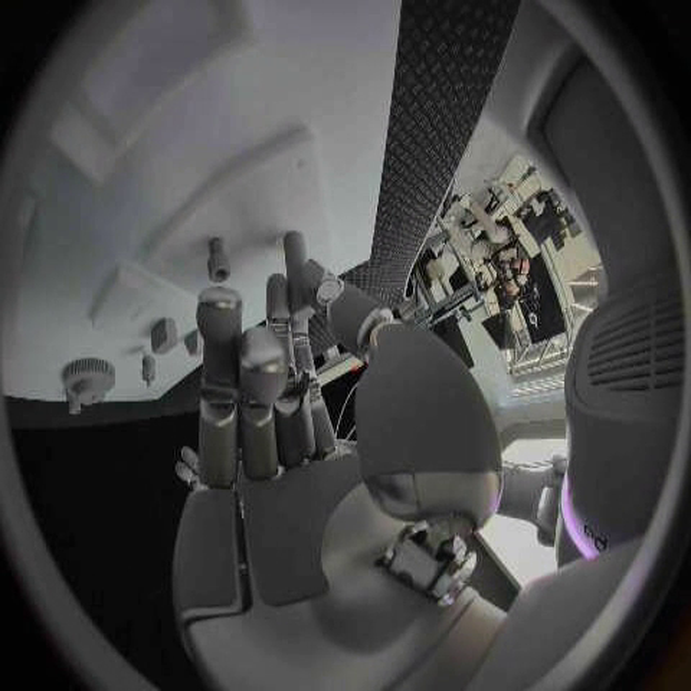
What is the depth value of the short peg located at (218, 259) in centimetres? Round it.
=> Around 9 centimetres.
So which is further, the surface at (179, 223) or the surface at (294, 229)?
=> The surface at (294, 229).
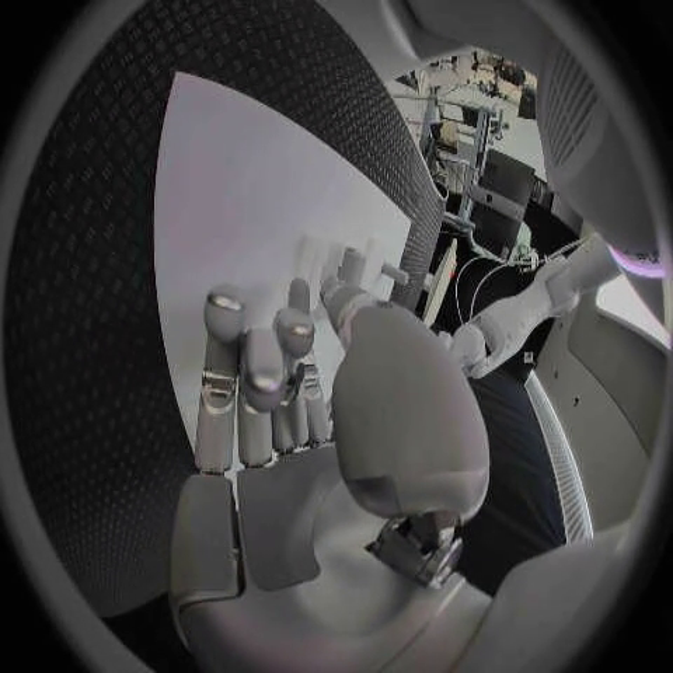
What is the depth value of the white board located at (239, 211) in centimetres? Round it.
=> Around 10 centimetres.
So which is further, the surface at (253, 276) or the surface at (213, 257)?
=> The surface at (253, 276).
